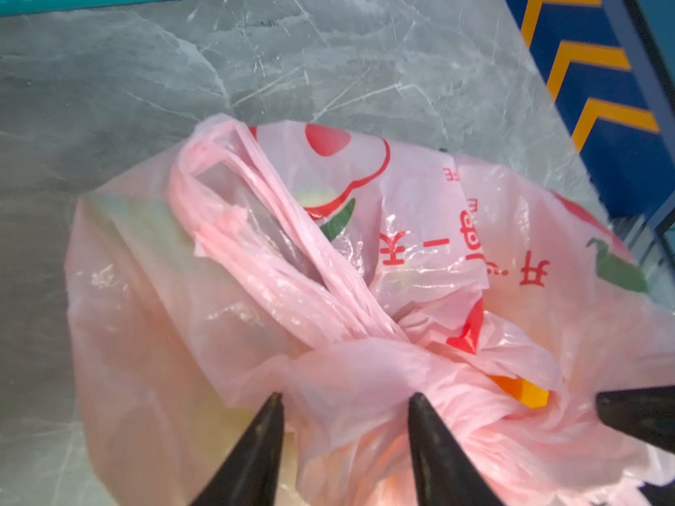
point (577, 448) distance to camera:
110 mm
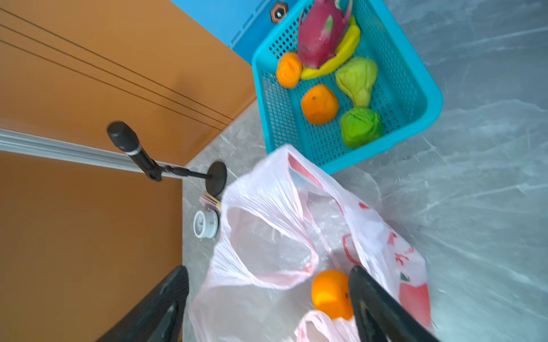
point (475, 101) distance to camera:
273 mm
